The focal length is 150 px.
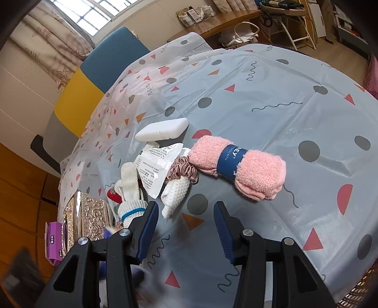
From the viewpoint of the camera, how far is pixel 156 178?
205 millimetres

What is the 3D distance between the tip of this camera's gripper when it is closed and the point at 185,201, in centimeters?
8.3

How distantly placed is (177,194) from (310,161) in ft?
0.587

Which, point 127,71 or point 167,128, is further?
point 127,71

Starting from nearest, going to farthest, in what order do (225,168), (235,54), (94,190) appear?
(225,168), (235,54), (94,190)

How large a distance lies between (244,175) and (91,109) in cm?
99.4

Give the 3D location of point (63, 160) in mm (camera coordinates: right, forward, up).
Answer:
(-1022, 897, 46)

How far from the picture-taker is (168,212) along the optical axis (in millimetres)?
176

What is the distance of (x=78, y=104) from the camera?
70.8 cm

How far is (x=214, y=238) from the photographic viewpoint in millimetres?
164

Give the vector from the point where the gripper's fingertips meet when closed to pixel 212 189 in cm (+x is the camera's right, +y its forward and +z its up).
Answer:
(3.6, 6.6, 0.3)

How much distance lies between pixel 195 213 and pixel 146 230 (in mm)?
122

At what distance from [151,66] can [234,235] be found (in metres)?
0.666

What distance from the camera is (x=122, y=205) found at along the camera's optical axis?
217 mm

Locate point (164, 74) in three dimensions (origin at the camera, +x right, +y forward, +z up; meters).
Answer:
(-0.068, 0.406, 0.296)

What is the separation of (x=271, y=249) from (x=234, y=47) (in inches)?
34.67

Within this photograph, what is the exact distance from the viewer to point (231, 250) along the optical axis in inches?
2.63

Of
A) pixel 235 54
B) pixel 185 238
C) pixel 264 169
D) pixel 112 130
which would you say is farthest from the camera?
pixel 112 130

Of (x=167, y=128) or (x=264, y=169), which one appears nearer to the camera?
(x=264, y=169)

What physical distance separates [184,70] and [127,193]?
15.96 inches

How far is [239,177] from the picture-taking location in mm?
148

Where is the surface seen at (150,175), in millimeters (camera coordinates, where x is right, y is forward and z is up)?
(-53, 213, -15)

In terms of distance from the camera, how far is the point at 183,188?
188 mm

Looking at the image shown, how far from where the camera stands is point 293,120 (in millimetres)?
162

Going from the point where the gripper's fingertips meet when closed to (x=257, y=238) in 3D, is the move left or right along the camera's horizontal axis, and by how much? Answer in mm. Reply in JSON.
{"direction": "right", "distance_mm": 40}

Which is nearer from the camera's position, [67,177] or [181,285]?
[181,285]

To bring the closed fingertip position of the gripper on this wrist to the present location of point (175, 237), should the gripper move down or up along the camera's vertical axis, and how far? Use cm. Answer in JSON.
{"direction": "down", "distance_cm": 6.8}
